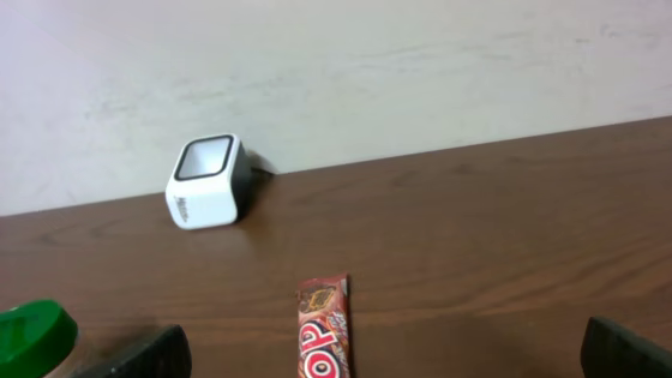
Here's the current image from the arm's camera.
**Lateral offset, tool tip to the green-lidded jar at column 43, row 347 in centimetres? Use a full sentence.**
Seen from the wrist camera, the green-lidded jar at column 43, row 347 is offset from the fingertips by 21.4 cm to the left.

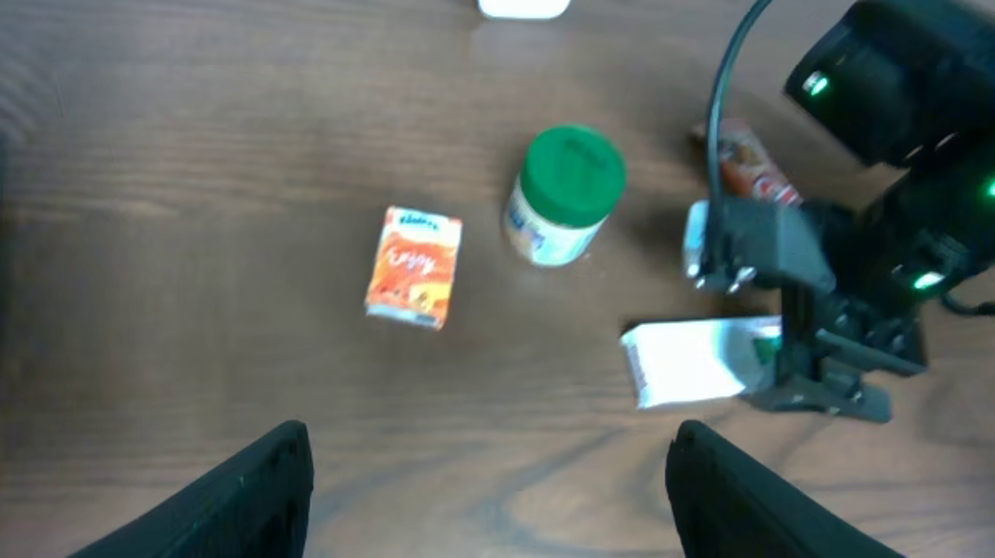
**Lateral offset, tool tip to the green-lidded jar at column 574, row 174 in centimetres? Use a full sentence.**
Seen from the wrist camera, the green-lidded jar at column 574, row 174 is offset from the fingertips by 5.5 cm to the right.

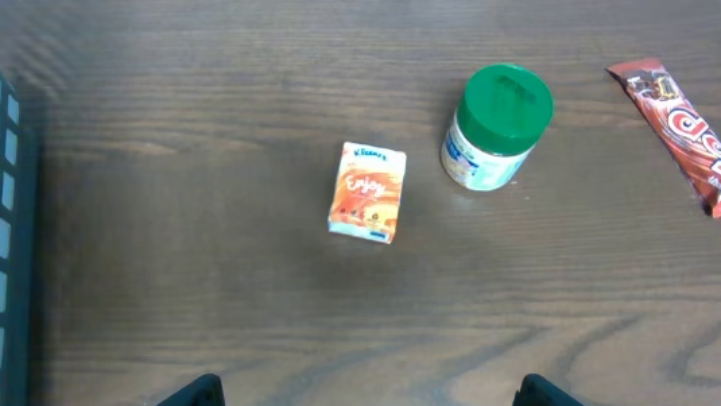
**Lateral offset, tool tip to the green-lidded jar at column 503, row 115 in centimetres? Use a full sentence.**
Seen from the wrist camera, the green-lidded jar at column 503, row 115 is offset from the fingertips by 9.7 cm to the right.

